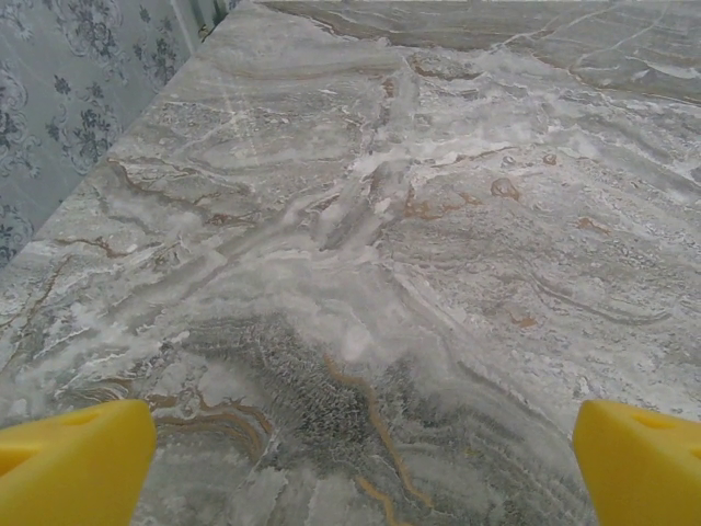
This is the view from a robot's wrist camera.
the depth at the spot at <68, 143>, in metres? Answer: 0.310 metres, roughly.
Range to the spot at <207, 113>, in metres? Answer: About 0.279 metres.
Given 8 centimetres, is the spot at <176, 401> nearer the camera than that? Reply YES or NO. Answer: NO.
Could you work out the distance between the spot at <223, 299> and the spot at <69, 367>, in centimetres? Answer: My estimate is 6.6 centimetres.
